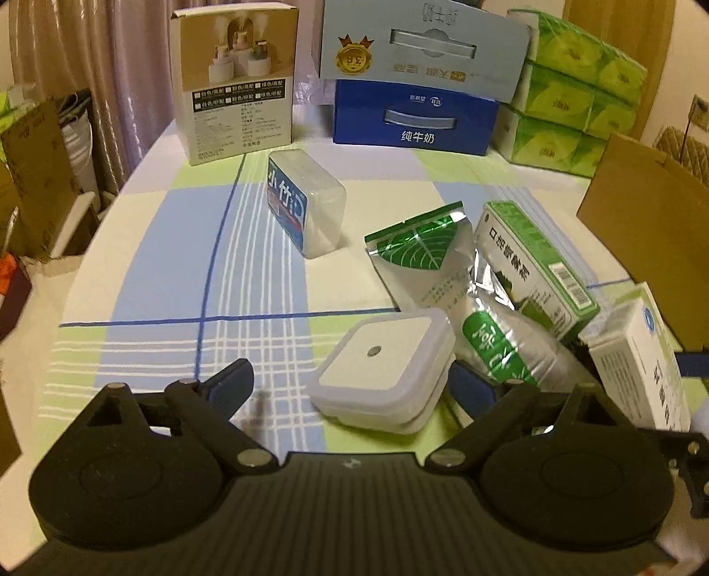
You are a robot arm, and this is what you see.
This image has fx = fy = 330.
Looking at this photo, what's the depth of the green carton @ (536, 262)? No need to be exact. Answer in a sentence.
That's 19 cm.

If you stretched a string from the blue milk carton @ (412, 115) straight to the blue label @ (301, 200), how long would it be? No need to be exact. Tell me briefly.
Best guess: 25 cm.

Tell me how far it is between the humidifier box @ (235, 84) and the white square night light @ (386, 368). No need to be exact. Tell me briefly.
About 33 cm.

